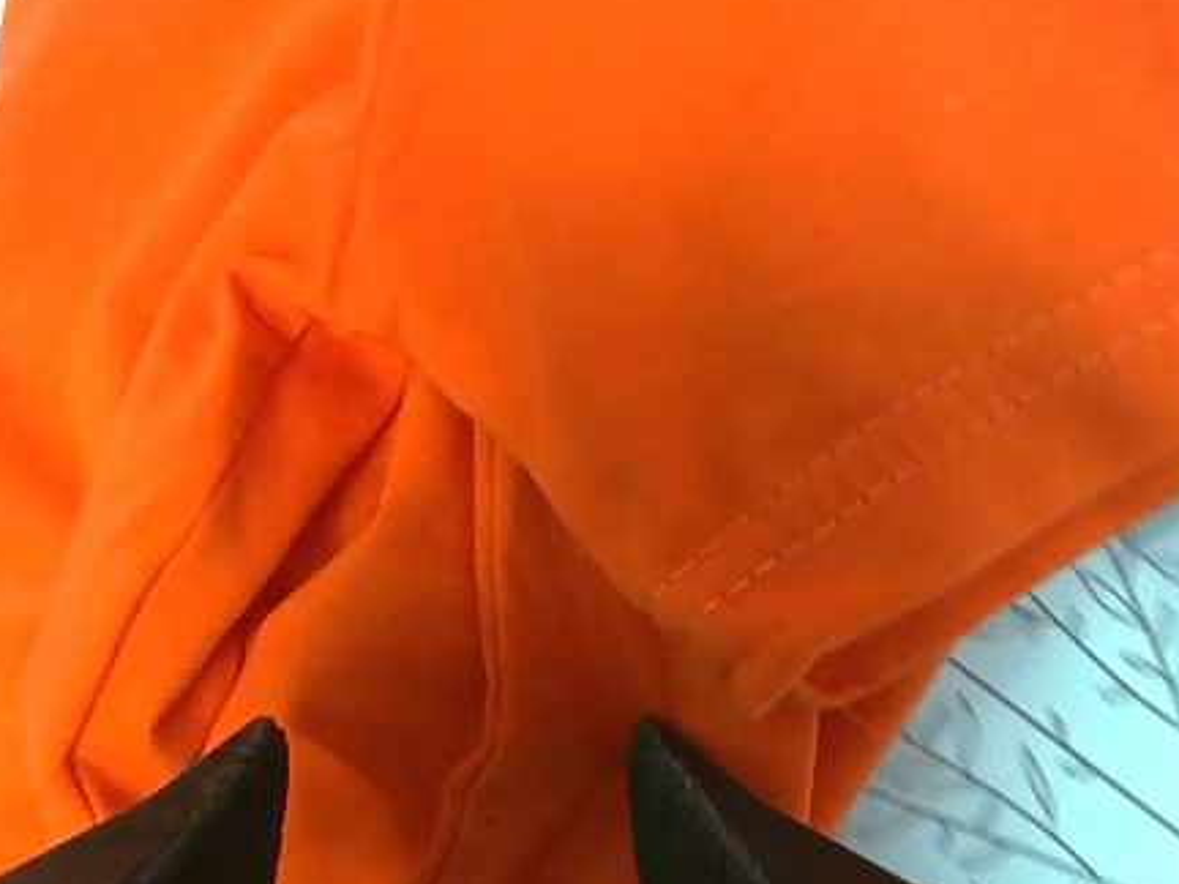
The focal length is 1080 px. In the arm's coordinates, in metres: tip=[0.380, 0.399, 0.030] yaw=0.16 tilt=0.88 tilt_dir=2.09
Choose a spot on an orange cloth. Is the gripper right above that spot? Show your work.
Orange cloth: pixel (448, 353)
Going straight down, the gripper lands at: (454, 741)
Offset right in the image ≈ 0.004 m
Offset up in the image ≈ 0.051 m
Image right, in the arm's axes = (cos(yaw), sin(yaw)) = (cos(0.16), sin(0.16)) = (0.987, 0.159)
Image up, in the arm's axes = (-sin(yaw), cos(yaw)) = (-0.159, 0.987)
Move = offset right × image right + offset up × image up = 0.004 × (0.987, 0.159) + 0.051 × (-0.159, 0.987) = (-0.004, 0.051) m
New position = tip + move = (0.380, 0.399) + (-0.004, 0.051) = (0.376, 0.450) m
Length of the move = √((-0.004)² + 0.051²) = 0.051 m
Lined up (within 0.02 m)? 0.051 ≥ 0.02, so no
